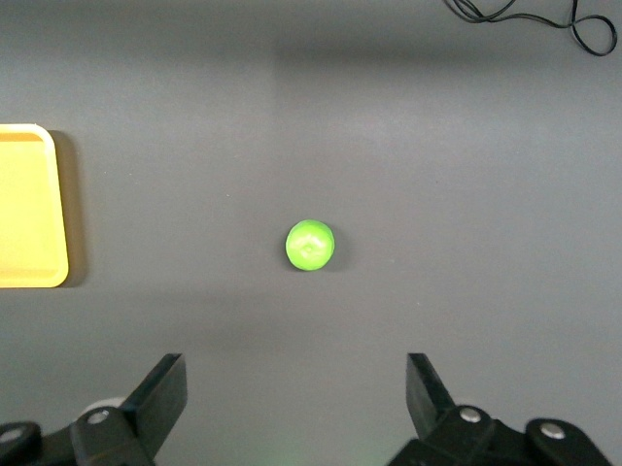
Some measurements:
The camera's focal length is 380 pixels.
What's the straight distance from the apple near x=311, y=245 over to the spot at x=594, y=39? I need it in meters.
Straight line: 0.533 meters.
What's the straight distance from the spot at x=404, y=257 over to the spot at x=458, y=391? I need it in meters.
Straight line: 0.265 meters.
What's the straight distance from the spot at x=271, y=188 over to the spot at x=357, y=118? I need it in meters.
Straight line: 0.177 meters.
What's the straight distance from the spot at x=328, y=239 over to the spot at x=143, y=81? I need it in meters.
Straight line: 0.390 meters.
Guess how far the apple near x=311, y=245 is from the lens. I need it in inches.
It's roughly 22.3 inches from the lens.
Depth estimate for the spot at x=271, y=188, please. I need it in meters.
That's 0.618 meters.
